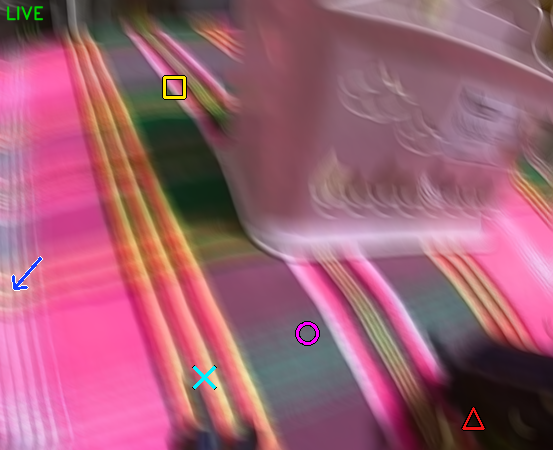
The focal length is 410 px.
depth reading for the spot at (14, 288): 139 millimetres
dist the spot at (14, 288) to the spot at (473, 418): 183 millimetres
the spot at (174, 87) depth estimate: 289 millimetres
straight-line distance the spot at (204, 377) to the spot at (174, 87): 230 millimetres
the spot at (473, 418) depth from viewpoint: 120 millimetres
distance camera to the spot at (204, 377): 128 millimetres
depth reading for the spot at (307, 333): 149 millimetres
